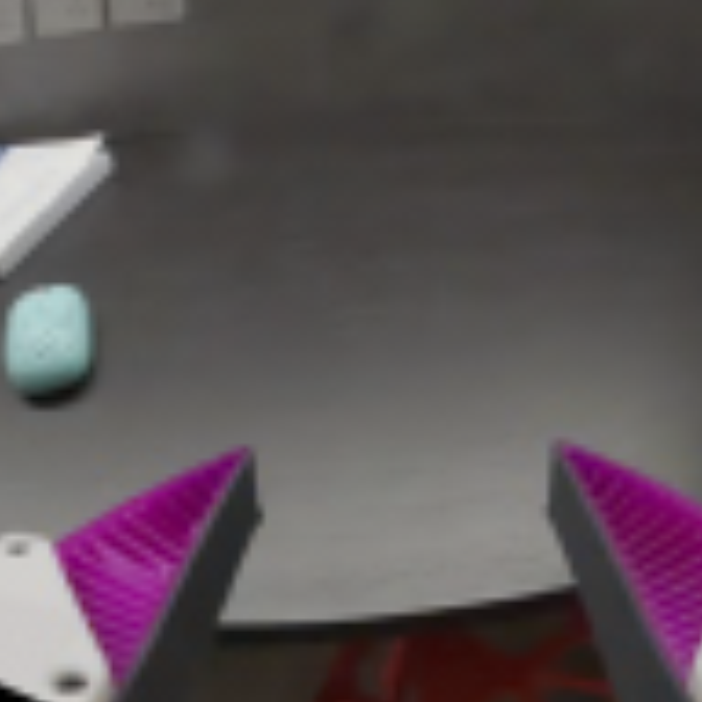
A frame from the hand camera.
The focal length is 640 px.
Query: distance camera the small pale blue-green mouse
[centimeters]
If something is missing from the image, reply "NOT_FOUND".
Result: 37.9 centimetres.
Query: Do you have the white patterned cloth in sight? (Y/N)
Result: N.
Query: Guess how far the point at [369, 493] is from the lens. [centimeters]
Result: 32.7 centimetres.
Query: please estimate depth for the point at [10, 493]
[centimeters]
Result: 32.1 centimetres.
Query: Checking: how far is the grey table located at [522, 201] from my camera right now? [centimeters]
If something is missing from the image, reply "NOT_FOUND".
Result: 57.1 centimetres.
